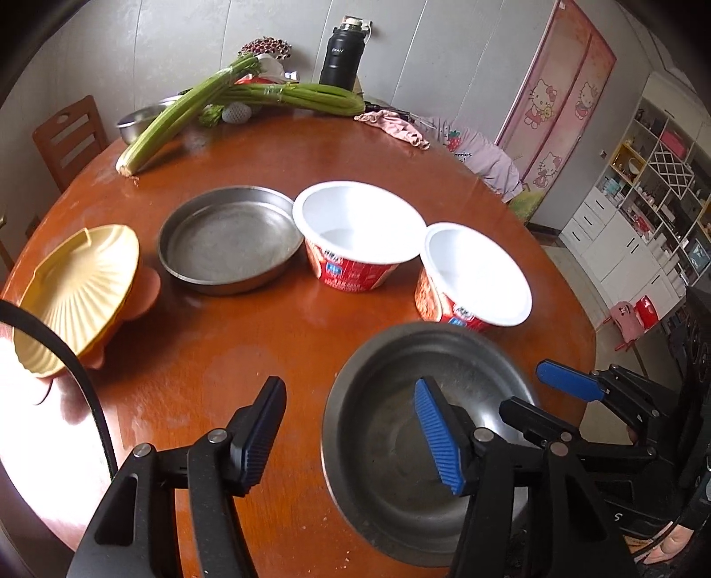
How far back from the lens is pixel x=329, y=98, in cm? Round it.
50
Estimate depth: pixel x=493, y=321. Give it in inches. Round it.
7
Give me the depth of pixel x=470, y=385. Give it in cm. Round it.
18
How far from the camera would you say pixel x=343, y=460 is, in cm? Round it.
11
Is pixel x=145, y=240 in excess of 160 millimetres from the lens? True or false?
True
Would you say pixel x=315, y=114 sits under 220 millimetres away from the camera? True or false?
False
